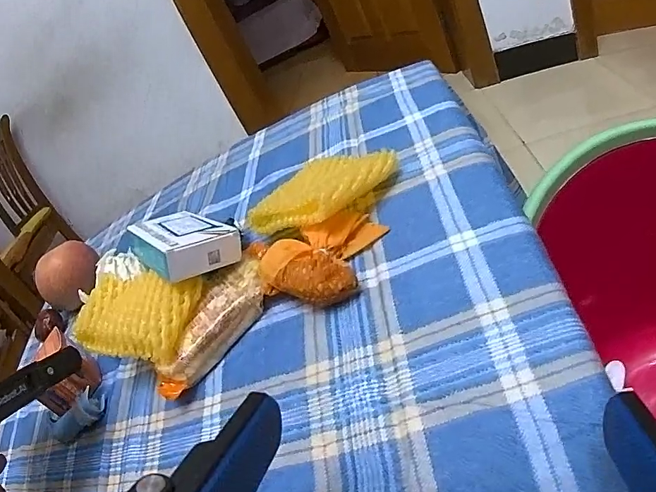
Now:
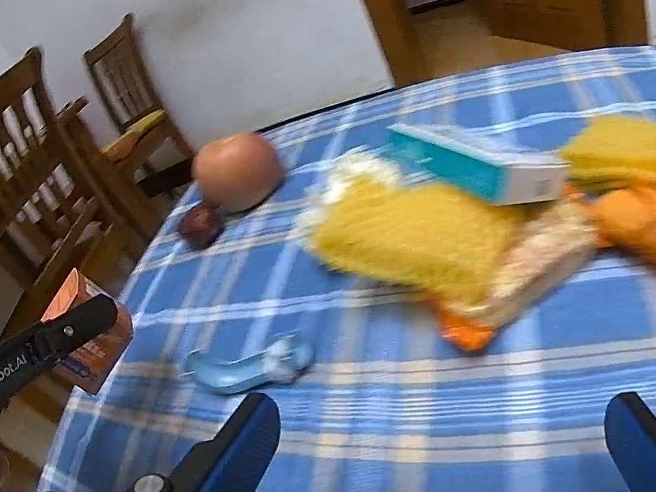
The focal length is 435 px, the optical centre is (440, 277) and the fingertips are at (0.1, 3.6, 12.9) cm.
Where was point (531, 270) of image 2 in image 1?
[207, 329]
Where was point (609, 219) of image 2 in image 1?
[264, 271]
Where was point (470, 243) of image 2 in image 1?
[156, 319]
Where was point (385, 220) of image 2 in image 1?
[112, 311]
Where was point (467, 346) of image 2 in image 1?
[171, 398]
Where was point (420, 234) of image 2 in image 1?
[128, 318]
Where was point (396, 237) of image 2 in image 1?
[115, 323]
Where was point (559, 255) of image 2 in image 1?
[229, 311]
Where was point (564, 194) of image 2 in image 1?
[247, 254]
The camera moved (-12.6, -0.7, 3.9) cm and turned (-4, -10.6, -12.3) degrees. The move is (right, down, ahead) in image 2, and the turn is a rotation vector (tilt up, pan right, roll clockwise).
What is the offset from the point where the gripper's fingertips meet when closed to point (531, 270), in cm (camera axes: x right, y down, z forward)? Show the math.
Match in image 1: (207, 329)
Lens distortion: too large to triangulate
Depth by eye ≈ 18.8 cm
Right of the camera = (x - centre x) · depth / focal length = (531 - 440) · 18.8 / 435 = 3.9 cm
Down from the camera = (y - centre y) · depth / focal length = (270 - 277) · 18.8 / 435 = -0.3 cm
From the fingertips = (right, down, depth) - fingertips = (3.9, -0.3, 18.8) - (0.1, 3.6, 12.9) = (3.8, -3.9, 5.9) cm
Is that point where the fingertips would close? no
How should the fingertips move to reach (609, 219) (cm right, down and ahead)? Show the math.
Match in image 1: (264, 271)
Lens distortion: too large to triangulate
Depth by eye ≈ 19.0 cm
Right of the camera ≈ 7.9 cm
Down from the camera ≈ -2.7 cm
From the fingertips = (right, down, depth) - fingertips = (7.9, -2.7, 19.0) - (0.1, 3.6, 12.9) = (7.8, -6.3, 6.1) cm
Is that point where the fingertips would close? no
